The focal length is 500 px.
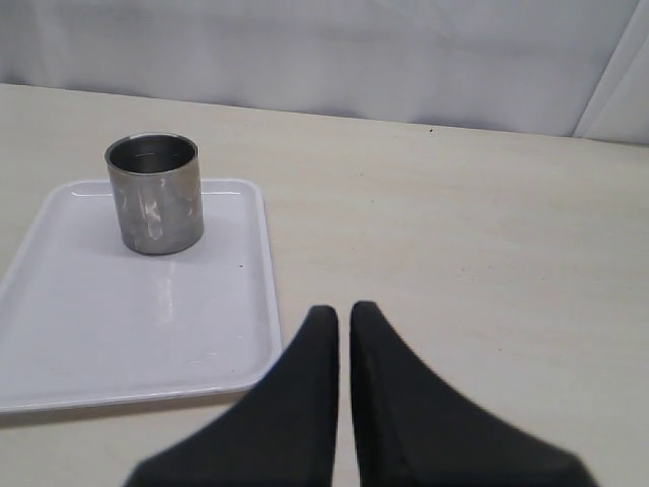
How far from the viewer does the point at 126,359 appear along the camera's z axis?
13.47 inches

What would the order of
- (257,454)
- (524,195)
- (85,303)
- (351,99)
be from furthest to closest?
(351,99)
(524,195)
(85,303)
(257,454)

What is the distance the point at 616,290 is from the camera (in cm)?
45.5

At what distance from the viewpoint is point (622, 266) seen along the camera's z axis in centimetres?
48.7

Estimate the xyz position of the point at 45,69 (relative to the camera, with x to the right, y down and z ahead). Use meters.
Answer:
(-0.390, -0.215, 0.708)

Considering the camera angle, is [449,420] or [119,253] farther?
[119,253]

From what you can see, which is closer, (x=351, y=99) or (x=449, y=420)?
(x=449, y=420)

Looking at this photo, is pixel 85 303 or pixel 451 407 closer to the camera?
pixel 451 407

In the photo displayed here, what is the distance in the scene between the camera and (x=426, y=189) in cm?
57.6

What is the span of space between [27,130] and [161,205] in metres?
0.312

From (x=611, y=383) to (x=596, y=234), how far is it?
207 mm

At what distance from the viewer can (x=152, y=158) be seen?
1.435ft

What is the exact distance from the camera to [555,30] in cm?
63.9

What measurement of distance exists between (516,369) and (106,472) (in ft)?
0.910

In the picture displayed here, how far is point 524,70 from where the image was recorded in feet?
2.204

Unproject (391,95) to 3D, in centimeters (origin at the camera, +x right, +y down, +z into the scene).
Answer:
(9.7, -17.8, 70.4)

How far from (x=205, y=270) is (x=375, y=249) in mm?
158

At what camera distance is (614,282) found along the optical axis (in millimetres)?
465

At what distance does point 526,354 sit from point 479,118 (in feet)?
1.388

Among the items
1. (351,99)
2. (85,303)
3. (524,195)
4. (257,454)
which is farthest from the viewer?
(351,99)

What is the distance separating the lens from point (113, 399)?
1.023ft

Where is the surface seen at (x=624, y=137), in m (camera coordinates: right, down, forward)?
(0.424, -0.120, 0.710)

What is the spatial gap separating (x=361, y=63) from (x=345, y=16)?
2.52 inches
